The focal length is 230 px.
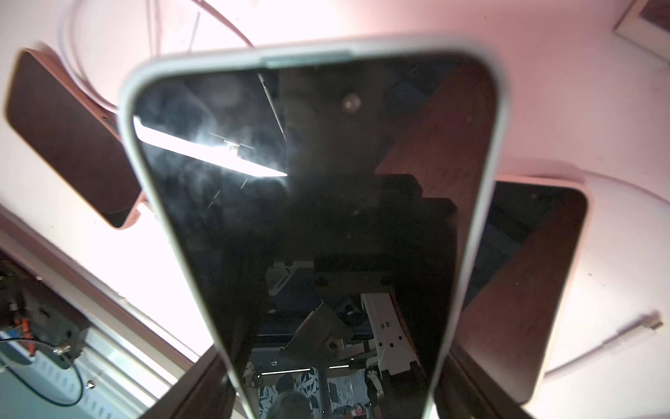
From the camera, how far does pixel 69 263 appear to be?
0.24 m

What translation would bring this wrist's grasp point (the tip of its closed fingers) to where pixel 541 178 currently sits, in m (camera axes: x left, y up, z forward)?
(-0.127, 0.065, 0.046)

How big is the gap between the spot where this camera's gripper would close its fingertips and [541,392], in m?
0.19

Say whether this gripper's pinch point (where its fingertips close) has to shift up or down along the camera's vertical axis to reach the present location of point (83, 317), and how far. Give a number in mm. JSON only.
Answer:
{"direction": "down", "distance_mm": 62}

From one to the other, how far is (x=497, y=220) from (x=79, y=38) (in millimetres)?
339

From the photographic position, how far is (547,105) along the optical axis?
0.451 feet

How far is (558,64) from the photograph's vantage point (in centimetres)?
13.3

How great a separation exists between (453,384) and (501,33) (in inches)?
6.63

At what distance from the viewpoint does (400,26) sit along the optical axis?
5.66 inches

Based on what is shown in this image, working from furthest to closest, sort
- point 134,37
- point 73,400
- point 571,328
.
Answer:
point 73,400
point 134,37
point 571,328

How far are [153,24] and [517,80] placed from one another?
25.3 centimetres

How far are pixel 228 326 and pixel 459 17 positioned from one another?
0.19m

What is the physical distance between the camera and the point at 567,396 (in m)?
0.17

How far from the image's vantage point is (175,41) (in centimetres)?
17.5

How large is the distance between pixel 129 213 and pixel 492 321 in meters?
0.30

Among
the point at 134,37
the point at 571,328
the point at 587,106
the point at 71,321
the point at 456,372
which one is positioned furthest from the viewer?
the point at 71,321

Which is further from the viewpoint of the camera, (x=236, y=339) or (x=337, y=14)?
(x=337, y=14)

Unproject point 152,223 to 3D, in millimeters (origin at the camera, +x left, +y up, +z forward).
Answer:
(161, -16, 211)

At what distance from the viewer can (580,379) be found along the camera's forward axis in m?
0.16

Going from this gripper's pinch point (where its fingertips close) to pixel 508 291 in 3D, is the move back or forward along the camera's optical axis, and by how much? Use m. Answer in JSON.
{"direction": "forward", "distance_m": 0.058}

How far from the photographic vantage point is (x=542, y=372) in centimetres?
15.7

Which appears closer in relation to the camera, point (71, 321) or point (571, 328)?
point (571, 328)

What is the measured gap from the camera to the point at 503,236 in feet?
0.48

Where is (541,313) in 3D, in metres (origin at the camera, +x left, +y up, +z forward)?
(-0.135, -0.065, 0.150)

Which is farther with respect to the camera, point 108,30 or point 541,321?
point 108,30

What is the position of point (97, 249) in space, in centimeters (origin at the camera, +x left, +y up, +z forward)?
(23.0, -4.2, 23.2)

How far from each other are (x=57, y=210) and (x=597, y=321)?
0.46 metres
